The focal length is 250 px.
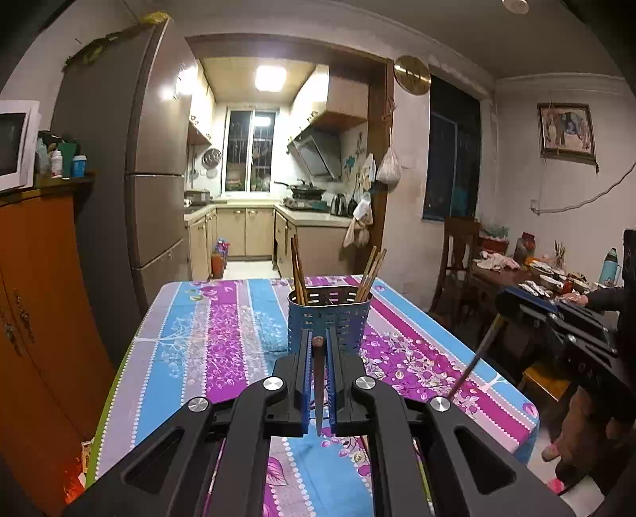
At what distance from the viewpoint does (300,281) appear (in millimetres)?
437

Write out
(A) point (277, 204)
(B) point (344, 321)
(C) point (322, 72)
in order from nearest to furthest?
(B) point (344, 321), (C) point (322, 72), (A) point (277, 204)

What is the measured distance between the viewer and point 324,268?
2029mm

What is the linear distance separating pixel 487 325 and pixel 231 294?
2.000m

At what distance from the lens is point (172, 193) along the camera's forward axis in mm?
1014

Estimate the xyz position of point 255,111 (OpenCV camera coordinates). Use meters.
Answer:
(-0.944, -2.435, 3.085)

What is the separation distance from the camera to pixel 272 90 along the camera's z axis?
2492mm

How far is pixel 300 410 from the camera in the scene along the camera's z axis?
0.072m

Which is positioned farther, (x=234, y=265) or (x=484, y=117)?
(x=234, y=265)

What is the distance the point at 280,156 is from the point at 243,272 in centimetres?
186.0

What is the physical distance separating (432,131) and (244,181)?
9.131 feet

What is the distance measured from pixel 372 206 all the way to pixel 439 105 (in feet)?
3.870

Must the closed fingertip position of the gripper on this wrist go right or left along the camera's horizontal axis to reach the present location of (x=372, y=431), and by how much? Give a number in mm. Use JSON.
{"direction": "right", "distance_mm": 17}

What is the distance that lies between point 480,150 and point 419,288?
5.228 ft

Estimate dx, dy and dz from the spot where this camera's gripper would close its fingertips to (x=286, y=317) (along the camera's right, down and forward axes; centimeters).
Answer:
(-7.7, 8.4, 48.4)

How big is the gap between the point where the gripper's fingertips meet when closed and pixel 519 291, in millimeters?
153

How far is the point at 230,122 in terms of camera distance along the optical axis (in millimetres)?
3041

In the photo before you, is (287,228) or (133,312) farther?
(287,228)

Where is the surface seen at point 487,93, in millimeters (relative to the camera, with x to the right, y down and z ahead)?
(1721, -1795, 1518)

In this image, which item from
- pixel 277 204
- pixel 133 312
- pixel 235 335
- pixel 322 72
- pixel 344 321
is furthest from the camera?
pixel 277 204

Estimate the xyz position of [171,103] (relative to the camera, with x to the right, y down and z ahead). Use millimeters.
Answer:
(-658, -754, 762)

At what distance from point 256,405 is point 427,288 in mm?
2239

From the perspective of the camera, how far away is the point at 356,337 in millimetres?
441

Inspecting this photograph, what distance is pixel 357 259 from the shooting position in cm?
201.9

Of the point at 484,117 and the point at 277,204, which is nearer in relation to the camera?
the point at 484,117

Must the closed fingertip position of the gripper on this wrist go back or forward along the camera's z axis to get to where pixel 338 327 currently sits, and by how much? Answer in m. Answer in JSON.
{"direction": "forward", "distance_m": 0.286}

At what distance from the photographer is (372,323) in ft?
2.021
